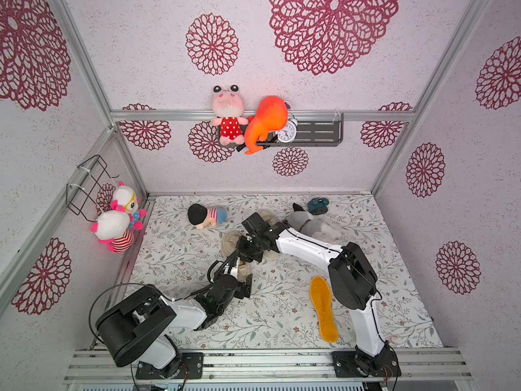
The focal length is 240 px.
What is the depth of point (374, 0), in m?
0.704
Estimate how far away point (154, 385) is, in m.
0.746
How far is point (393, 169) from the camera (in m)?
1.130
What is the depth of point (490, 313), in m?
0.683
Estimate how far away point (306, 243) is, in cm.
61.3
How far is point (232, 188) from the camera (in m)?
1.265
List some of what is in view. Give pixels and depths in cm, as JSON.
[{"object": "teal toy car", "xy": [316, 206], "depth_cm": 110.4}, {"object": "white alarm clock", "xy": [286, 135], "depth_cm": 91.9}, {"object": "orange plush fish", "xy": [271, 114], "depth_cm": 84.4}, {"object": "white pink striped plush", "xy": [111, 228], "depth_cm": 86.5}, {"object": "black-haired small doll", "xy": [201, 216], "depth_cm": 105.5}, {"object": "black wire basket", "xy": [82, 195], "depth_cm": 77.1}]
